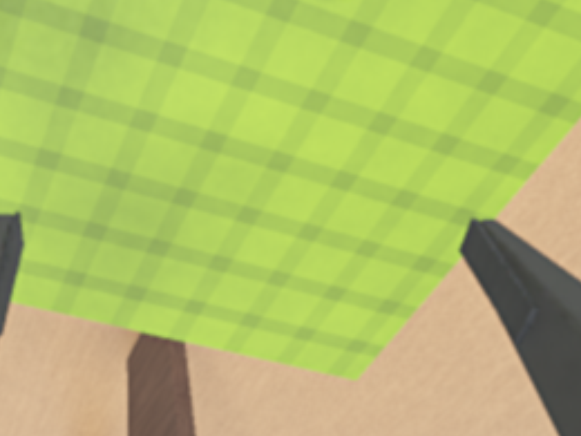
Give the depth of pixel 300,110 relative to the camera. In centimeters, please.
41.9 centimeters

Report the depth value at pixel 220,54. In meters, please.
0.376 meters

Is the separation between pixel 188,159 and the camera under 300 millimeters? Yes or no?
No

